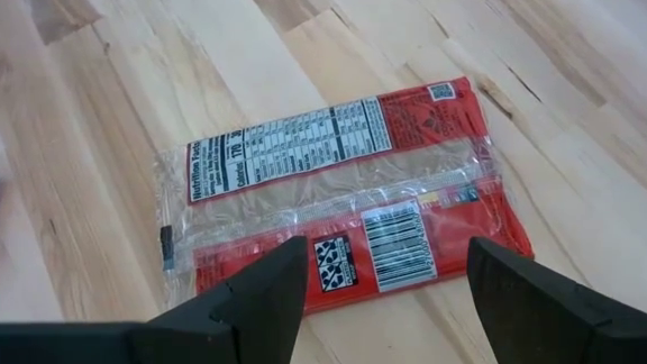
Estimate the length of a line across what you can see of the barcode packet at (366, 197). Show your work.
Physical size ≈ 17.6 cm
Endpoints: (163, 248), (494, 166)
Size in pixels = √((494 - 163)² + (248 - 166)²) = 341 px
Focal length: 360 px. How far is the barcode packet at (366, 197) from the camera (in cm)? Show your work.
Distance from the camera = focal length × physical size / size in pixels = 360 × 17.6 / 341 = 18.6 cm
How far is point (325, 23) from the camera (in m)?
0.229
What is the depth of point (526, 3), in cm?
22.7
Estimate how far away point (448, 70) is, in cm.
21.4
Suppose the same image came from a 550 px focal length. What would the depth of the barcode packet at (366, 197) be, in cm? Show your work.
Distance from the camera = focal length × physical size / size in pixels = 550 × 17.6 / 341 = 28.4 cm
